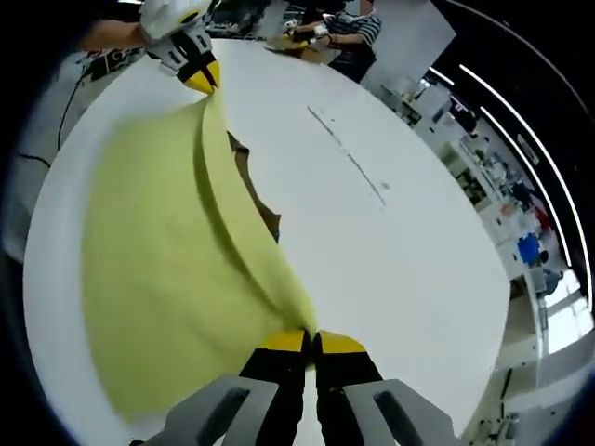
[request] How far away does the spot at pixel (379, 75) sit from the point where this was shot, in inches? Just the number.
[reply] 69.1
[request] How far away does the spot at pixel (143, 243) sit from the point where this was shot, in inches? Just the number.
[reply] 4.7
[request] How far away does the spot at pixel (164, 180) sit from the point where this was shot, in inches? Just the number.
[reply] 6.0
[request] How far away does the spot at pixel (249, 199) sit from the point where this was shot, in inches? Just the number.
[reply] 6.5
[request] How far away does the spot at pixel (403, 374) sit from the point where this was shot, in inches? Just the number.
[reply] 6.2
